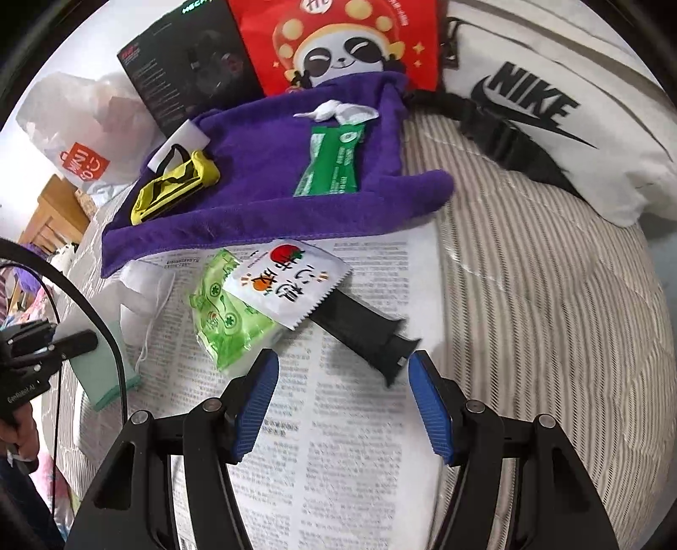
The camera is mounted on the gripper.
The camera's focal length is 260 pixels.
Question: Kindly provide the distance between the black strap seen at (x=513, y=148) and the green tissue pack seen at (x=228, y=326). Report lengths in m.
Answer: Straight line: 0.268 m.

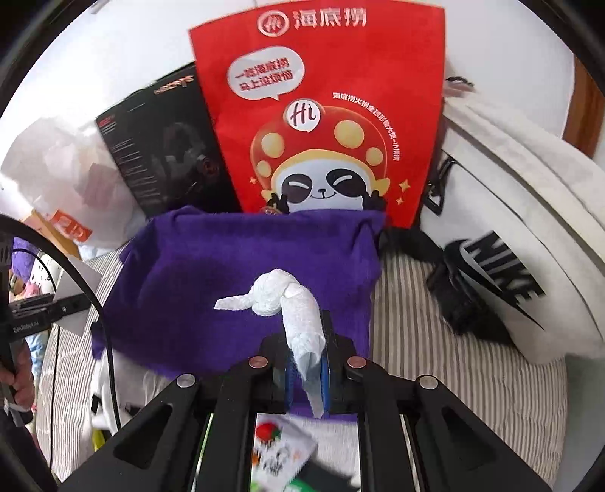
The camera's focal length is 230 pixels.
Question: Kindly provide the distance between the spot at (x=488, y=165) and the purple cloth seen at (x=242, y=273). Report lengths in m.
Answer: Straight line: 0.290 m.

